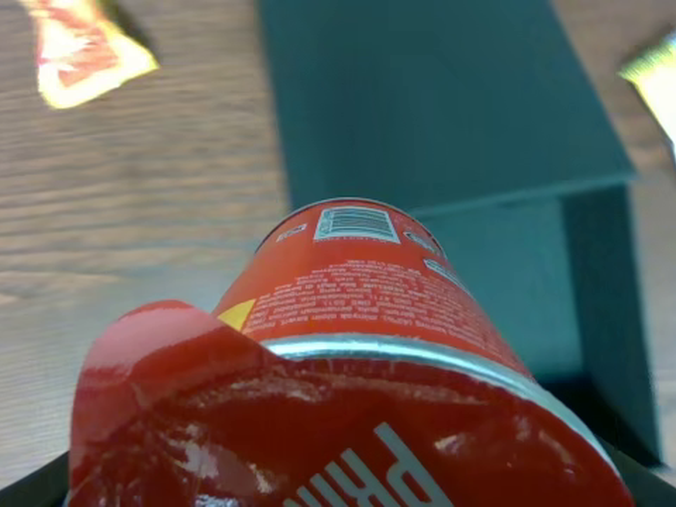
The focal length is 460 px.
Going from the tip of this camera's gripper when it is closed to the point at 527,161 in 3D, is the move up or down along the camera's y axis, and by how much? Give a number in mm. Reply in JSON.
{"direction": "up", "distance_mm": 87}

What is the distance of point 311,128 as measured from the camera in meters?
0.27

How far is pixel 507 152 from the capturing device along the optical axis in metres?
0.26

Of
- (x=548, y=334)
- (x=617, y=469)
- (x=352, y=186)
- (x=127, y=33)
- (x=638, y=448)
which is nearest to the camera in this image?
(x=617, y=469)

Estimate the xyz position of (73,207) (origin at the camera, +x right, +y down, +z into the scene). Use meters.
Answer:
(-0.182, -0.032, 0.318)

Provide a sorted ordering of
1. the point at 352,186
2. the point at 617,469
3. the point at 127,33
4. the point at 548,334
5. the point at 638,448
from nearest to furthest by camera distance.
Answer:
1. the point at 617,469
2. the point at 352,186
3. the point at 638,448
4. the point at 127,33
5. the point at 548,334

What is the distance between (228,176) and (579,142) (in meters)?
0.23

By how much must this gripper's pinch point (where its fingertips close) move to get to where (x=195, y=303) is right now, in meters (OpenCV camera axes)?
(-0.103, 0.002, 0.233)

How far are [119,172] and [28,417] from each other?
0.19 metres

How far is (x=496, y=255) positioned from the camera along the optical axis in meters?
0.34

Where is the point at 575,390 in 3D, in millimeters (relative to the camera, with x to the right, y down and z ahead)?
(179, 104, 339)

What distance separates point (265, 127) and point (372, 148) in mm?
95

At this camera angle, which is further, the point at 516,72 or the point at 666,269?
the point at 666,269

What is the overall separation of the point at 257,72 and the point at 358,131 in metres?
0.10

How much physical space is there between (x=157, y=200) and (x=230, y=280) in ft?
0.25

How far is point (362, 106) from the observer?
278 millimetres

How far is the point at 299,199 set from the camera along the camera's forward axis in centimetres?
24.9

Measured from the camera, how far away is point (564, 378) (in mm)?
344

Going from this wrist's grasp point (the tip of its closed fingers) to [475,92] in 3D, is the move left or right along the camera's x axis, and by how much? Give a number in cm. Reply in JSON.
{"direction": "right", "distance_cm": 8.4}

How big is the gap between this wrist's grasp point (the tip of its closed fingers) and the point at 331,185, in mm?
173

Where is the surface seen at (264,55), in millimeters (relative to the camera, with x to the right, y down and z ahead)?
(-51, -138, 318)

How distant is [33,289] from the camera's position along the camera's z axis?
1.052 ft

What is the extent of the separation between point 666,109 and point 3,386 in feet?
1.66

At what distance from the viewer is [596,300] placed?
30.9 cm

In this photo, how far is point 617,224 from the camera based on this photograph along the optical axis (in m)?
0.27

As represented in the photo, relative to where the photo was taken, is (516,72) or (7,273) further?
(7,273)

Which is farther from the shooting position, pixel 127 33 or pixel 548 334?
pixel 548 334
